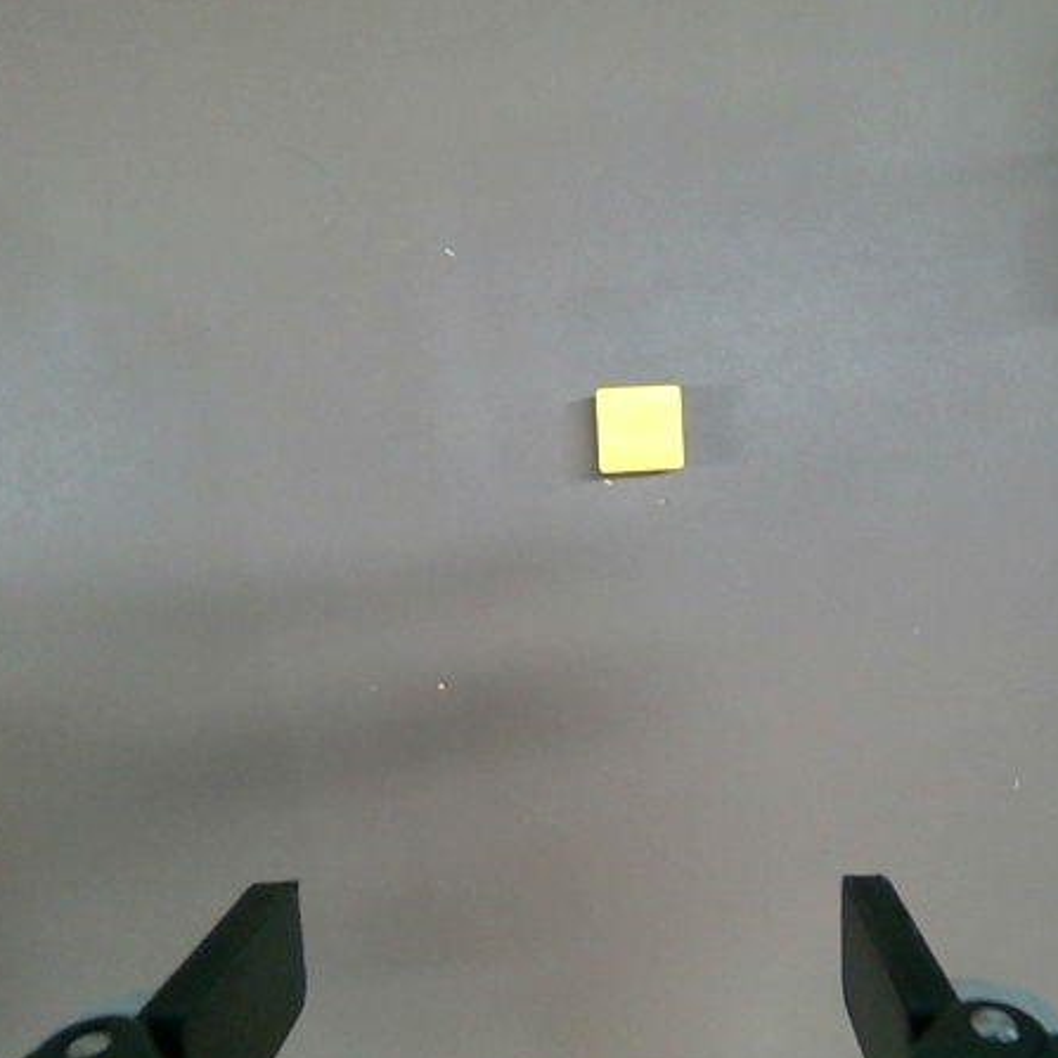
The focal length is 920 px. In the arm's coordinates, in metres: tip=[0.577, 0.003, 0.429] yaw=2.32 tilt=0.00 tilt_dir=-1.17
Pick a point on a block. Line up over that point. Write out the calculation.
Block: at (642, 429)
Where the gripper would land: (612, 578)
Gap right in the picture ≈ 0.020 m
Gap up in the picture ≈ 0.093 m
Picture right, in the arm's axes = (cos(yaw), sin(yaw)) = (cos(2.32), sin(2.32)) = (-0.681, 0.732)
Picture up, in the arm's axes = (-sin(yaw), cos(yaw)) = (-0.732, -0.681)
Move = gap right × picture right + gap up × picture up = 0.020 × (-0.681, 0.732) + 0.093 × (-0.732, -0.681) = (-0.082, -0.049) m
Goal = tip + move = (0.577, 0.003) + (-0.082, -0.049) = (0.495, -0.046) m
Length of the move = √((-0.082)² + (-0.049)²) = 0.096 m
Already lined up (within 0.02 m)? 0.096 ≥ 0.02, so no
